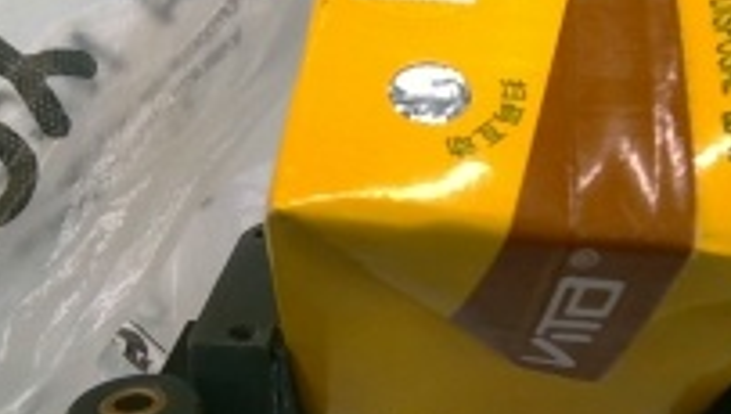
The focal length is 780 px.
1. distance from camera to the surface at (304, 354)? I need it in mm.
76mm.
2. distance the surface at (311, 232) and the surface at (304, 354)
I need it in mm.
20mm.
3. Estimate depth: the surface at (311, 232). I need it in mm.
61mm.
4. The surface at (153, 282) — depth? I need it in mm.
172mm.
